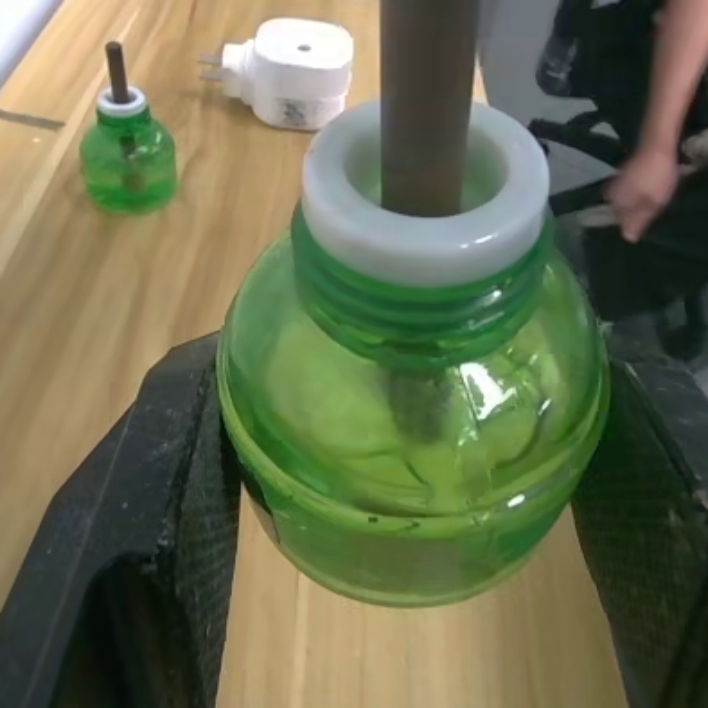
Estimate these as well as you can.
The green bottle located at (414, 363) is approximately 4.0 centimeters in width.
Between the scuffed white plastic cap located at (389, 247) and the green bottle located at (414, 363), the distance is 1.3 centimeters.
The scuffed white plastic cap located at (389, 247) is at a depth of 5.8 centimeters.
